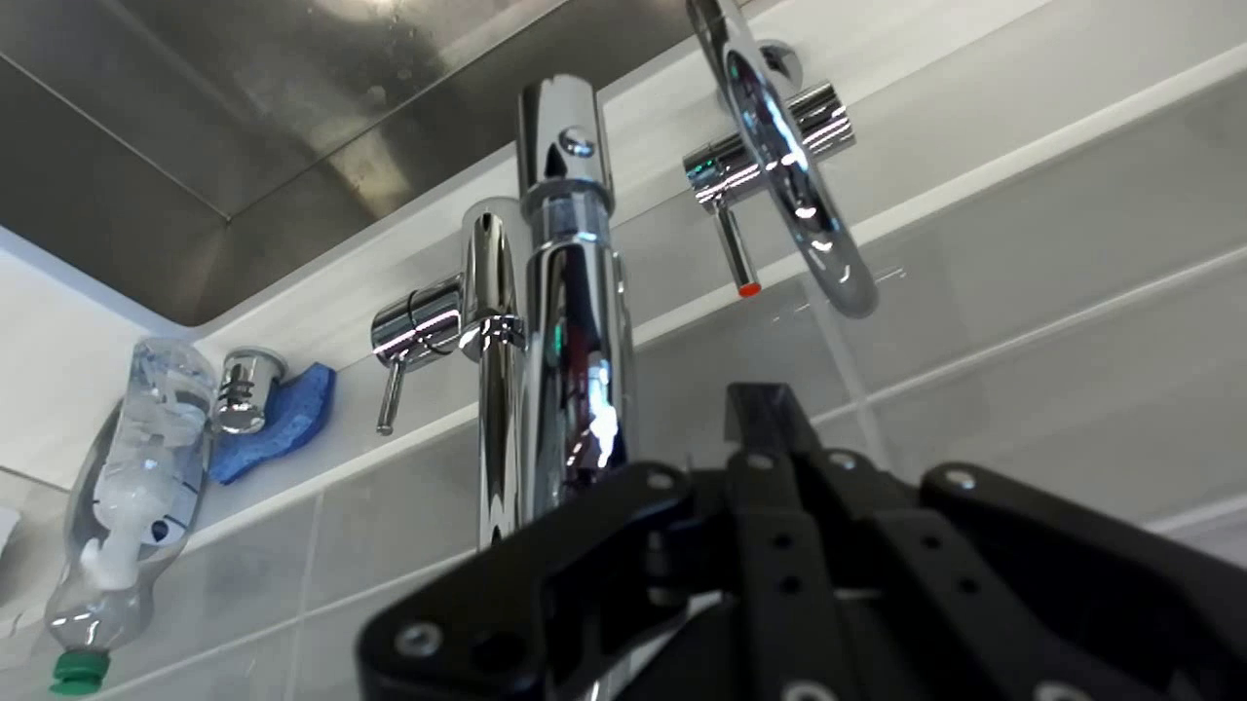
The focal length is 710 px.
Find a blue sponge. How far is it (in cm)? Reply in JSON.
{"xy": [283, 419], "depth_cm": 57.5}
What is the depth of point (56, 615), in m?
0.499
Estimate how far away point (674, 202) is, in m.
0.506
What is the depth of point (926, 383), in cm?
37.7
